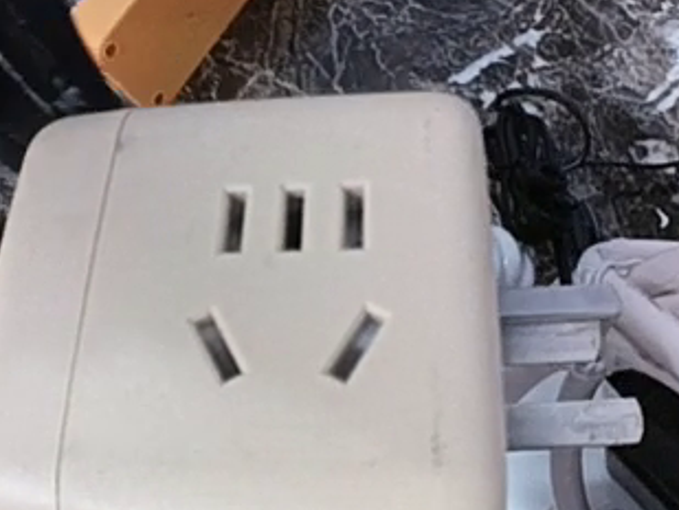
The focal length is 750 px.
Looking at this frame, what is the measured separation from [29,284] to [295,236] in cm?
2.9

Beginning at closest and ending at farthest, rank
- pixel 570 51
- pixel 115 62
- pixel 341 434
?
pixel 341 434, pixel 570 51, pixel 115 62

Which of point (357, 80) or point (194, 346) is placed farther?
point (357, 80)

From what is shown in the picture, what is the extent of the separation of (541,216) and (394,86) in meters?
0.08

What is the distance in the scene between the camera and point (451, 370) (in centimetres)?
6.7

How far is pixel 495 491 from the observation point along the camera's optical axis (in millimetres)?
63

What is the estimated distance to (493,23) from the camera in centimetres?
27.0

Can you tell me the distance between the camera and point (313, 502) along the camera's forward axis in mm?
63

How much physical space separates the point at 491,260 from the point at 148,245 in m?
0.04

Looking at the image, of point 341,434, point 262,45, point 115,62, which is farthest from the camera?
point 262,45

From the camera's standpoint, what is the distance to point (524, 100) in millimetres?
254

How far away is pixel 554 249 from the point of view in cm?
21.8

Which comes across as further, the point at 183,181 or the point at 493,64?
the point at 493,64

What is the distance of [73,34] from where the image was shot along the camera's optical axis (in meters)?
0.11

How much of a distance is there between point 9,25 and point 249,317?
6.4 centimetres

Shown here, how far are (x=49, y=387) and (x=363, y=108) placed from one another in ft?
0.15

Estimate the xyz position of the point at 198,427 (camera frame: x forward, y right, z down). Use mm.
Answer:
(66, -13, 16)

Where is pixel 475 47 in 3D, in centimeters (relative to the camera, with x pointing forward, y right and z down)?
(26.9, 5.0, -7.7)

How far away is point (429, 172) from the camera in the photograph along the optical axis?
7.8 centimetres

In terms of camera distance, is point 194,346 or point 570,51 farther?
point 570,51

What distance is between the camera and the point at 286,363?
0.225 feet

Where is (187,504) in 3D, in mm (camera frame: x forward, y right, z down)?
(64, -13, 22)

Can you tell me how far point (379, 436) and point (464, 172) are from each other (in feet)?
0.10
